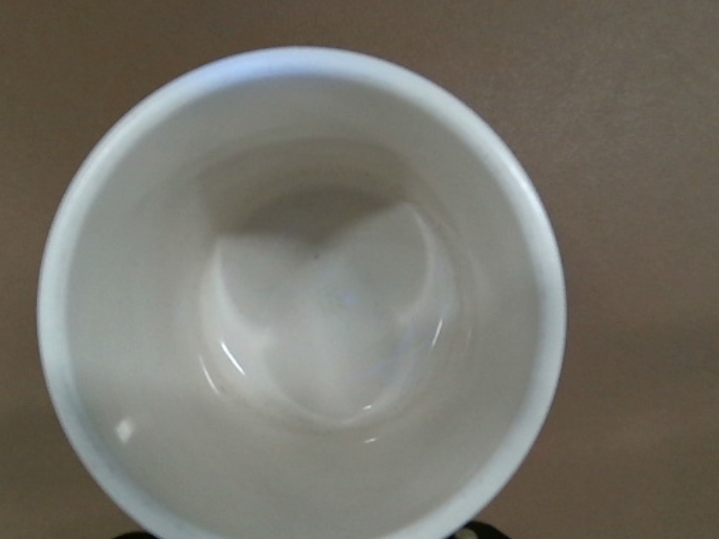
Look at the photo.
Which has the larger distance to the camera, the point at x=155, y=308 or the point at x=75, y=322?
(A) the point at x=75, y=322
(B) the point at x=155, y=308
(B) the point at x=155, y=308
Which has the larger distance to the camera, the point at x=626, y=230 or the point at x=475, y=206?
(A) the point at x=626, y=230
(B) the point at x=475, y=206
(A) the point at x=626, y=230
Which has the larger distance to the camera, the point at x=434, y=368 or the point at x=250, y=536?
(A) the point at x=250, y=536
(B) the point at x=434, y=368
(B) the point at x=434, y=368
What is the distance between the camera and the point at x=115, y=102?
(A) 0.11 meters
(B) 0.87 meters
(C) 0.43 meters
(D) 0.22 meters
(D) 0.22 meters
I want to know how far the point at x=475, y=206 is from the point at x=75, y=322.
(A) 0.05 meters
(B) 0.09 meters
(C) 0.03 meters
(B) 0.09 meters
